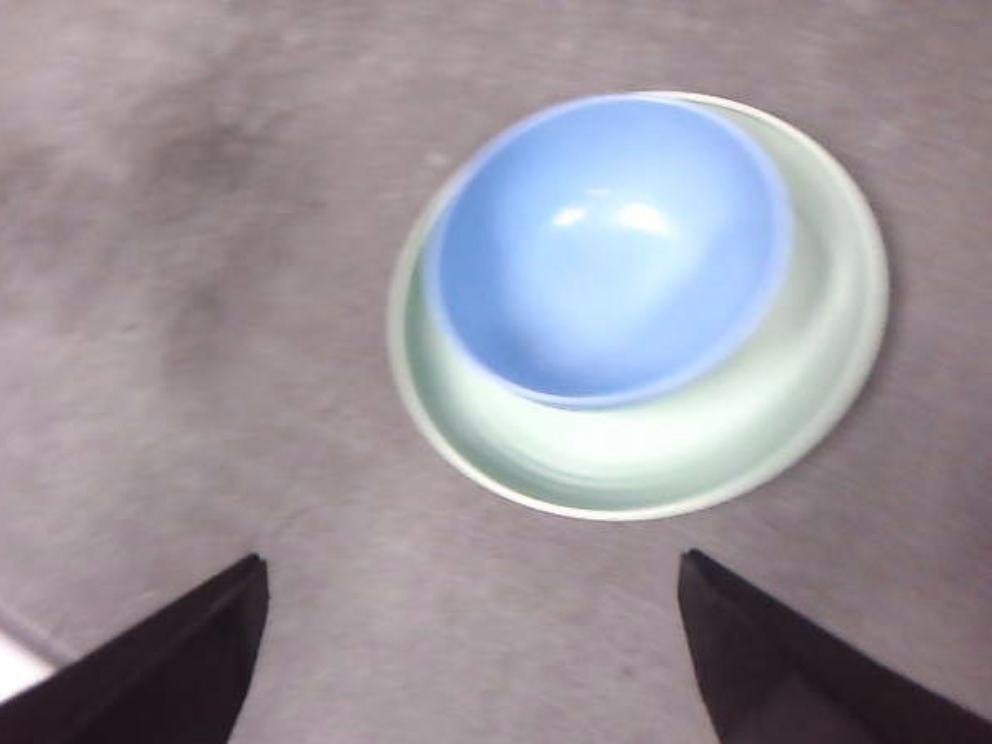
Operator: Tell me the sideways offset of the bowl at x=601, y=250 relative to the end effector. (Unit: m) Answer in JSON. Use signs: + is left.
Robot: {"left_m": -0.061}
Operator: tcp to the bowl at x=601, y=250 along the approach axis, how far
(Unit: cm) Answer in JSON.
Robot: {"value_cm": 25.7}
